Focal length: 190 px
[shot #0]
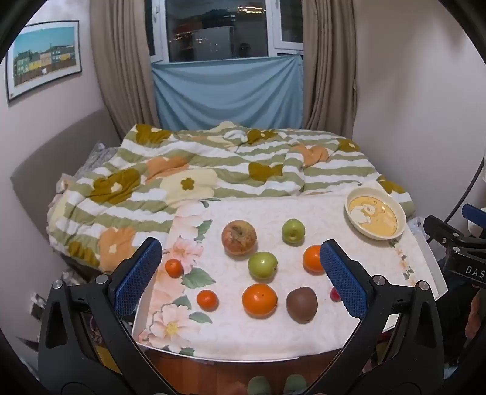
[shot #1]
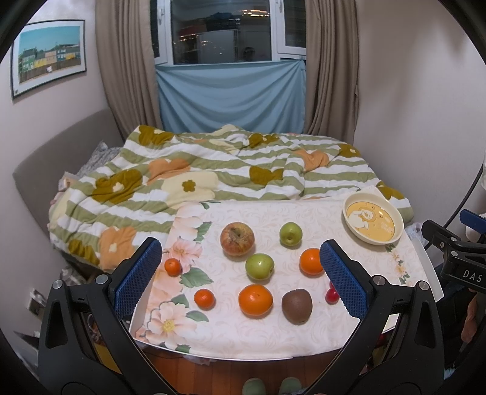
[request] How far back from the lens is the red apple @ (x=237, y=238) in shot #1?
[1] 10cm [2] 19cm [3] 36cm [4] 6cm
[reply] [3]
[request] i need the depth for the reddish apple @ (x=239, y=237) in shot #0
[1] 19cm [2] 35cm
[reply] [2]
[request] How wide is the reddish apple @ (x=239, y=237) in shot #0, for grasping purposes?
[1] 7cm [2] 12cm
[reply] [1]
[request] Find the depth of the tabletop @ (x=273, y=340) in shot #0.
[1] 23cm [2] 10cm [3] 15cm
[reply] [1]
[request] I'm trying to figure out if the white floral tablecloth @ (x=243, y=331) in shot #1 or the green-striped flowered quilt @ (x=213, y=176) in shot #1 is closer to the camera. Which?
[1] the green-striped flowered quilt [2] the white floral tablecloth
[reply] [2]
